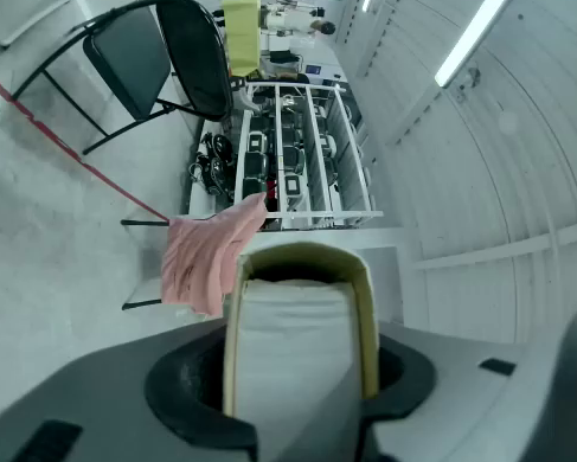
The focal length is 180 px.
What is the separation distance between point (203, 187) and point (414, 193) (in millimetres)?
2803

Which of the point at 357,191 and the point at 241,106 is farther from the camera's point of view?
the point at 357,191

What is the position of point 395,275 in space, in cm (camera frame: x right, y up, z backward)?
(418.5, -176.7, -631.6)

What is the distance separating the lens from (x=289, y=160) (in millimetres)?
1867

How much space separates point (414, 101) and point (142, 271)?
3.369 m

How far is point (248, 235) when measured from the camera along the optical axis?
4.752ft

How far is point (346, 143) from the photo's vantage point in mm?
2043

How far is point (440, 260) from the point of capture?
165.9 cm

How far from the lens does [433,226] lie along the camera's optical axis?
1.964 meters

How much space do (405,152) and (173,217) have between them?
10.426ft

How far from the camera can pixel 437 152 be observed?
1.747m

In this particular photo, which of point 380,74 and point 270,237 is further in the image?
point 380,74

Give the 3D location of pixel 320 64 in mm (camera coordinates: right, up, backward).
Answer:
(961, 5072, -4191)

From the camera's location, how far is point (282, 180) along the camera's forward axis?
1.690 meters

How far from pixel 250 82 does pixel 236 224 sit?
7.833 ft

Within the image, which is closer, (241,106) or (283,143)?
(241,106)

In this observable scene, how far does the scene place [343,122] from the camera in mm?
2049

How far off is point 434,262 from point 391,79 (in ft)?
9.896

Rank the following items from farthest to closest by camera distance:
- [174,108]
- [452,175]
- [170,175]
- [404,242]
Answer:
[404,242] → [452,175] → [170,175] → [174,108]

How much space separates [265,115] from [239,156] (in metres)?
0.925

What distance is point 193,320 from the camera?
68.17 inches

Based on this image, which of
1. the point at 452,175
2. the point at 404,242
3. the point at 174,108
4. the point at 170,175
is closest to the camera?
the point at 174,108

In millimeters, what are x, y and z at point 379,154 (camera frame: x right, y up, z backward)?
(1495, 1254, -2603)
